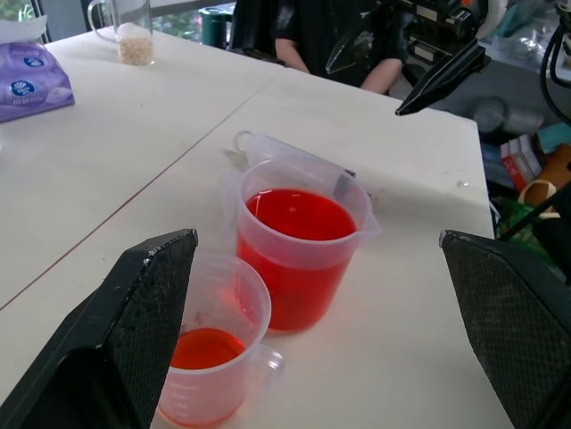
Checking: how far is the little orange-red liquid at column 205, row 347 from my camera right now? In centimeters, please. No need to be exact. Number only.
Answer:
23
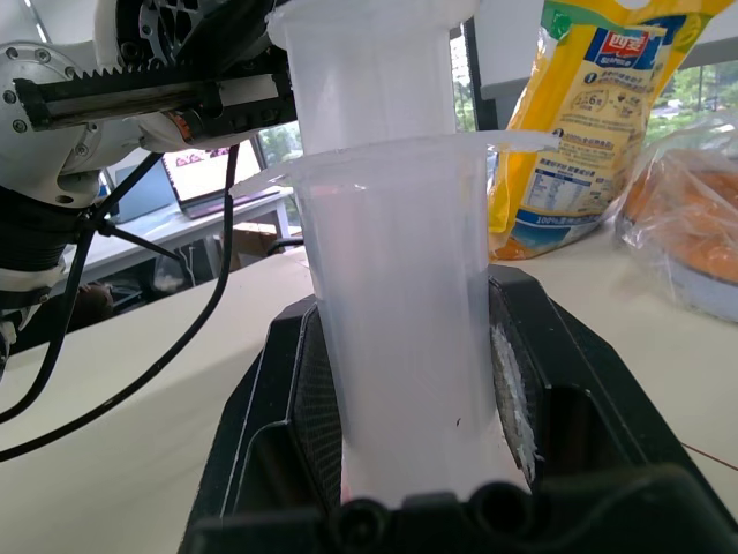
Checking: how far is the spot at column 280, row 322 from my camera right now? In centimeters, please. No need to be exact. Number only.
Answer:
8
